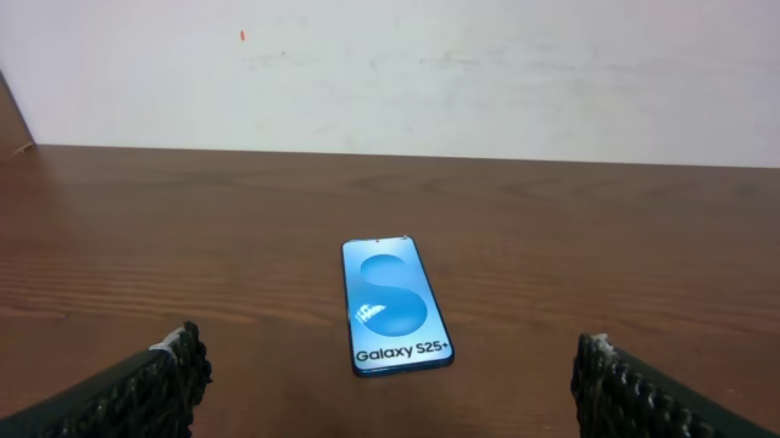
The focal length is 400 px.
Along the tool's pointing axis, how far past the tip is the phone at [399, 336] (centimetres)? 16 cm.
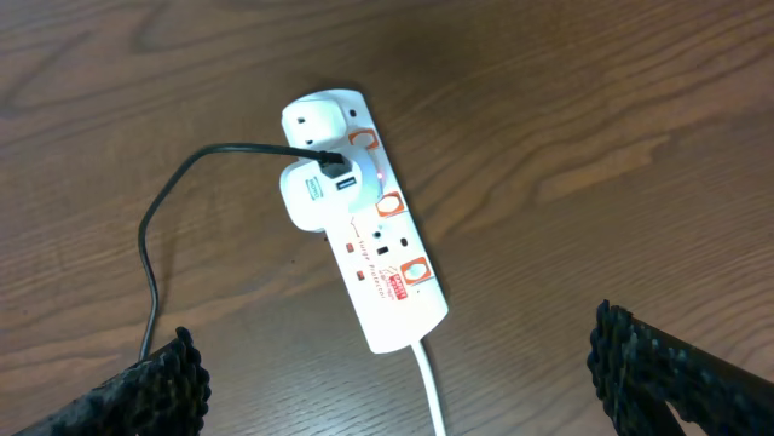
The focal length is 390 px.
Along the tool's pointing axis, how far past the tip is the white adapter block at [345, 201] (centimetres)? 18 cm.
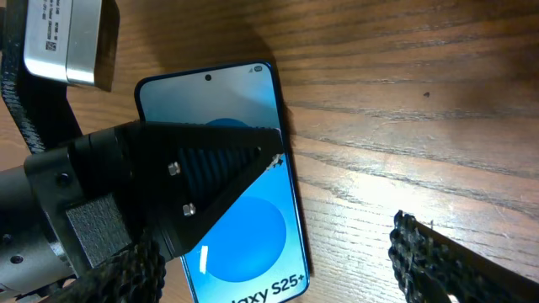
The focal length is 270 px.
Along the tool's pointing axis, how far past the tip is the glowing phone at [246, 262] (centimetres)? 6 cm.
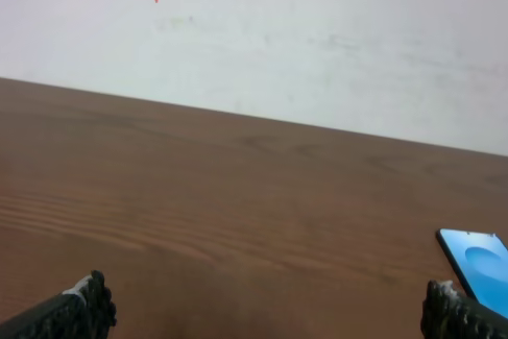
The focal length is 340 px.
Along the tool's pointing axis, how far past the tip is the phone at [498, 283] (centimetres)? 18 cm.
